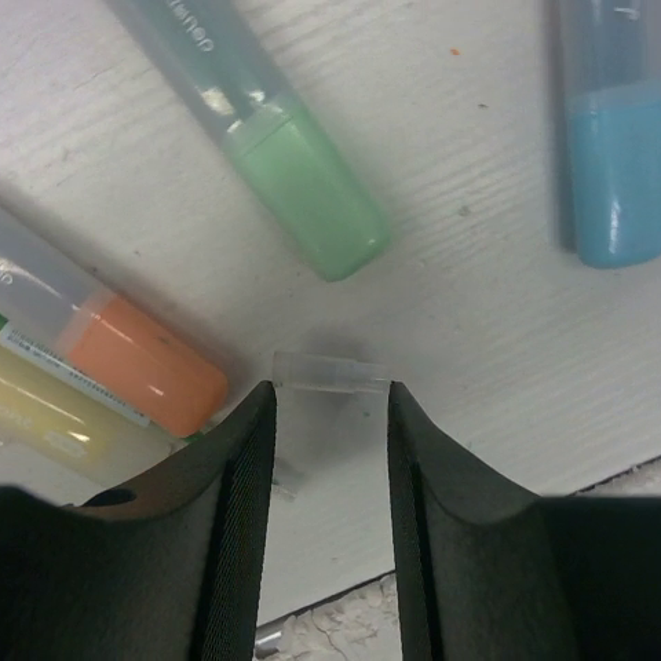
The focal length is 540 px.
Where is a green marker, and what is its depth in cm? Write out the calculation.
Location: (200, 42)
Edge pixels: (220, 146), (292, 91)
Span in the image = √((292 − 220)² + (146 − 91)²) = 91 px
Actual span ≈ 2.2 cm
Depth = focal length × actual span / span in the image = 540 × 2.2 / 91 = 13.1 cm
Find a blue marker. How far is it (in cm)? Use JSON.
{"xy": [613, 37], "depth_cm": 12.4}
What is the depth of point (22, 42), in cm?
13.2
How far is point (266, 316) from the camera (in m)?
0.160
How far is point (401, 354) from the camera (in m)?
0.166
